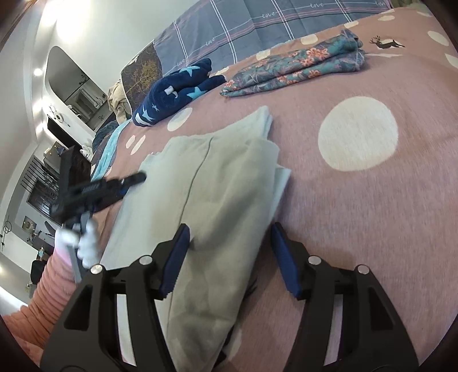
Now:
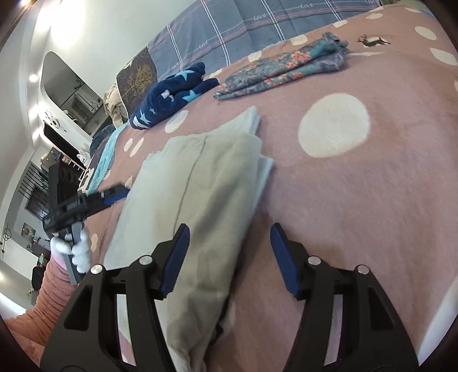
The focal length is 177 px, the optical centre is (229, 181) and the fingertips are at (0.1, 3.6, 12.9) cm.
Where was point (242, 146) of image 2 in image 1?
[255, 153]
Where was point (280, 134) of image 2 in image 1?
[297, 138]
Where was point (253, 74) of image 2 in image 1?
[264, 70]
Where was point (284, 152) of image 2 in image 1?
[301, 160]
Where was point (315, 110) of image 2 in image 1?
[336, 112]
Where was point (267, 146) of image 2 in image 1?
[282, 152]
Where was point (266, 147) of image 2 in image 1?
[281, 153]
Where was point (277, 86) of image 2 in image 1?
[290, 84]
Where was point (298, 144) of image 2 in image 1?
[318, 151]
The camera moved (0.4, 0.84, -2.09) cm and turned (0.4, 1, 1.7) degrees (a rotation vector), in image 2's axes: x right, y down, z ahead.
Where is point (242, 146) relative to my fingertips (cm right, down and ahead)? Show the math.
In image 1: (255, 153)
Lens distortion: small
Corrected for the turn = (255, 153) rotated by (-0.4, -1, -1.7) degrees = (251, 154)
Parallax in x = 251 − 242 = 9 px, too small to triangulate
Depth by eye ≈ 14.1 cm
Right of the camera = (x − centre x) × depth ÷ focal length = (242 − 229) × 14.1 ÷ 177 = 1.0 cm
Down from the camera = (y − centre y) × depth ÷ focal length = (146 − 181) × 14.1 ÷ 177 = -2.8 cm
Offset = (right, down, depth) − fingertips = (1.0, -2.8, 14.1) − (0.1, 3.6, 12.9) = (0.9, -6.4, 1.2) cm
Is that point where the fingertips would close? no
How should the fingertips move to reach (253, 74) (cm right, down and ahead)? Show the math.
In image 1: (264, 70)
Lens distortion: too large to triangulate
Depth by eye ≈ 22.9 cm
Right of the camera ≈ 3.6 cm
Down from the camera ≈ -16.2 cm
Offset = (right, down, depth) − fingertips = (3.6, -16.2, 22.9) − (0.1, 3.6, 12.9) = (3.5, -19.8, 10.0) cm
Is that point where the fingertips would close? no
